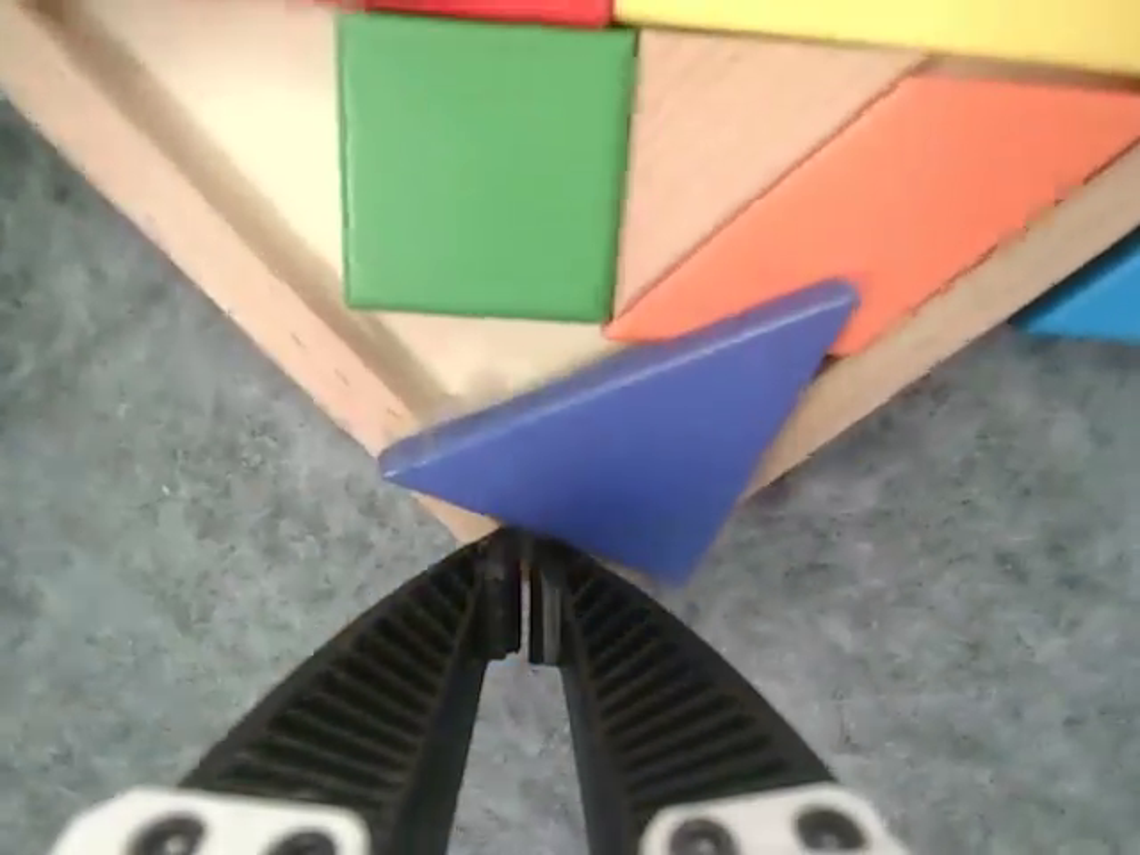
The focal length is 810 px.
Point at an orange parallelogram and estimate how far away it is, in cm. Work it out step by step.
Pixel: (889, 179)
Edge pixels: (822, 148), (932, 295)
Span in the image = √((932 − 822)² + (295 − 148)²) = 184 px
Actual span ≈ 2.5 cm
Depth = focal length × actual span ÷ span in the image = 810 × 2.5 ÷ 184 = 11.0 cm
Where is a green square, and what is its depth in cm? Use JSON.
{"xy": [487, 164], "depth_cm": 9.9}
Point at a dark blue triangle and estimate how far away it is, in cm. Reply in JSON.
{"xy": [624, 453], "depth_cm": 11.1}
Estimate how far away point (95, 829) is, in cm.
6.9
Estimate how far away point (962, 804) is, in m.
0.15
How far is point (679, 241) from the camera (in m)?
0.10
